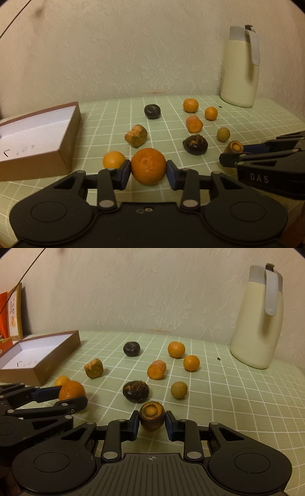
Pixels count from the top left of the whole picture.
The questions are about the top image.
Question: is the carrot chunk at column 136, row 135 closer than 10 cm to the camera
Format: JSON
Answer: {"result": false}

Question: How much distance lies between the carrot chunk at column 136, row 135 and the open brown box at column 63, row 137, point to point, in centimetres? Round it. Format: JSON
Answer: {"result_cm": 12}

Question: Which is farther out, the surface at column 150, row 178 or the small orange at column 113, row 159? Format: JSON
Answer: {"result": "small orange at column 113, row 159"}

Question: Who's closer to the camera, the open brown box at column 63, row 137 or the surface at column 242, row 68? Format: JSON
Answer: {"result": "open brown box at column 63, row 137"}

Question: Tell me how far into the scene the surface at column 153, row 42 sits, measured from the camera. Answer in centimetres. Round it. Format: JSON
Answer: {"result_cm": 40}

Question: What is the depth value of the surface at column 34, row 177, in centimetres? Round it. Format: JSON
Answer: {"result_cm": 16}

